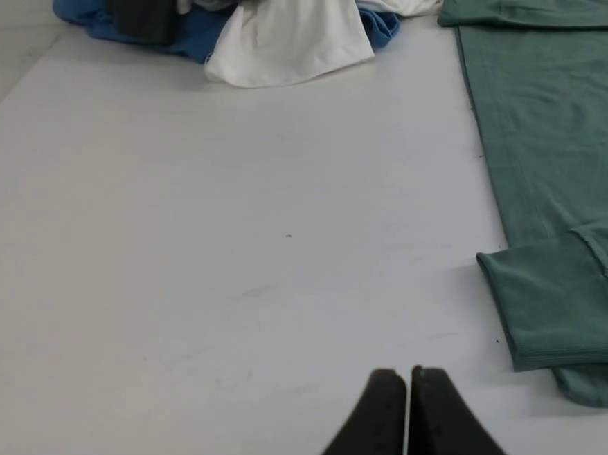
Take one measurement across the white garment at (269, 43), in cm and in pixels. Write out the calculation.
True size ~ 13.0 cm
Edges: (216, 43), (369, 43)
Apparent size = 369 - 216 = 153 px
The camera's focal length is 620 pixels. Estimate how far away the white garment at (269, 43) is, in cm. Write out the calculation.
Depth = focal length * true size / apparent size = 620 * 13.0 / 153 = 52.7 cm
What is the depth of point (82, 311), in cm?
33.3
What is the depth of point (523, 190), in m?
0.39
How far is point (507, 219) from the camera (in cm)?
36.8
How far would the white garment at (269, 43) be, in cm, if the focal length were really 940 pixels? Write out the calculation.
Depth = focal length * true size / apparent size = 940 * 13.0 / 153 = 79.9 cm
